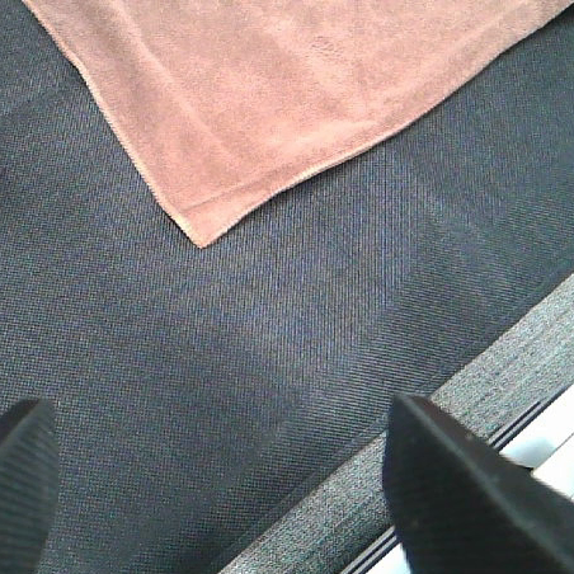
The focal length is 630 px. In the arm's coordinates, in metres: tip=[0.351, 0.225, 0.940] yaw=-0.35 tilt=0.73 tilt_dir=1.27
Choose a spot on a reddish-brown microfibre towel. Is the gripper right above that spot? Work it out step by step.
Reddish-brown microfibre towel: at (230, 98)
Spot straight below the gripper: (224, 489)
Error right in the picture ≈ 0.004 m
Error up in the picture ≈ 0.241 m
Picture right, in the arm's axes = (cos(yaw), sin(yaw)) = (cos(-0.35), sin(-0.35)) = (0.939, -0.343)
Picture up, in the arm's axes = (-sin(yaw), cos(yaw)) = (0.343, 0.939)
Move = error right × picture right + error up × picture up = 0.004 × (0.939, -0.343) + 0.241 × (0.343, 0.939) = (0.086, 0.225) m
New position = tip + move = (0.351, 0.225) + (0.086, 0.225) = (0.437, 0.450) m
Distance to move = √(0.086² + 0.225²) = 0.241 m
Lined up (within 0.02 m)? 0.241 ≥ 0.02, so no
